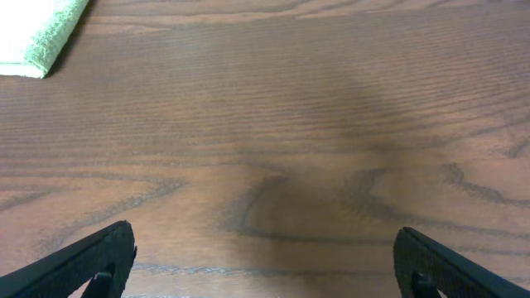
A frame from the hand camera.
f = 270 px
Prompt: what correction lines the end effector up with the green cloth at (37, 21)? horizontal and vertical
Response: 235 mm left, 76 mm up

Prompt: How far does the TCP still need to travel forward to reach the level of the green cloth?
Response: 233 mm

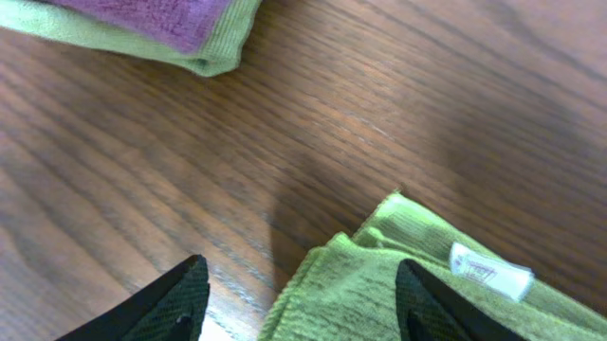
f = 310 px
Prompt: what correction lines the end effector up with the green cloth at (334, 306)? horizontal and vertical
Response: 13 mm right, 29 mm down

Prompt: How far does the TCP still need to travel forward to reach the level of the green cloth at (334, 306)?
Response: 16 mm

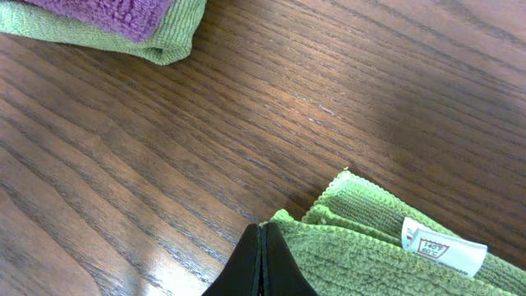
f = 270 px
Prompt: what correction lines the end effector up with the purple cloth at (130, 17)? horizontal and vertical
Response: 52 mm left, 74 mm up

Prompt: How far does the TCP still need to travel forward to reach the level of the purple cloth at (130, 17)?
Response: 46 mm

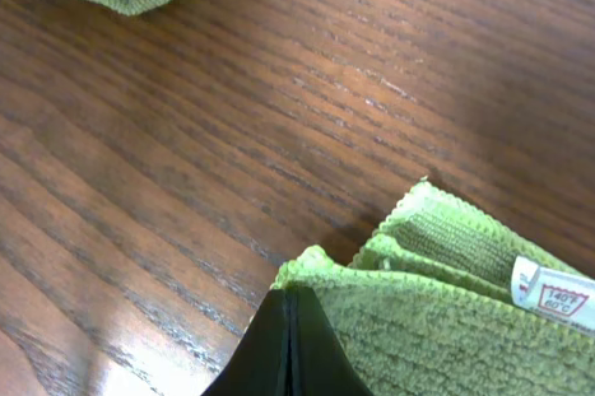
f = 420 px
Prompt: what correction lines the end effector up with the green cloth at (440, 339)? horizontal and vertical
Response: 39 mm right, 12 mm down

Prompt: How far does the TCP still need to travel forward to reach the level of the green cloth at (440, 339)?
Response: 6 mm

